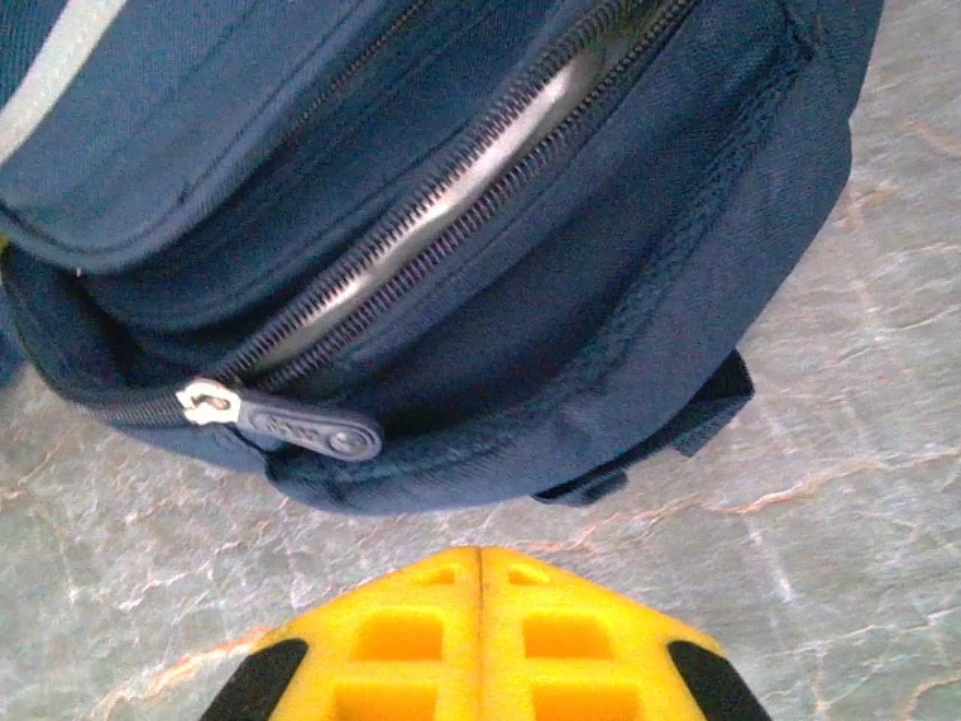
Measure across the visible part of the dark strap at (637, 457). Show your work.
Actual size: about 6.0 cm
Opposite edges: (572, 505), (749, 377)
Size in pixels = sqrt((749 - 572)^2 + (505 - 377)^2) = 218 px
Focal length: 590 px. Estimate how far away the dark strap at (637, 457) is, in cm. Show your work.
Distance = focal length * actual size / size in pixels = 590 * 6.0 / 218 = 16.2 cm
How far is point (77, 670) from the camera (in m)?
0.219
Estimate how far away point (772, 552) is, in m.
0.156
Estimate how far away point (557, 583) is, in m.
0.077
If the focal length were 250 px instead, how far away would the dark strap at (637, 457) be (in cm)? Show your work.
Distance = focal length * actual size / size in pixels = 250 * 6.0 / 218 = 6.9 cm
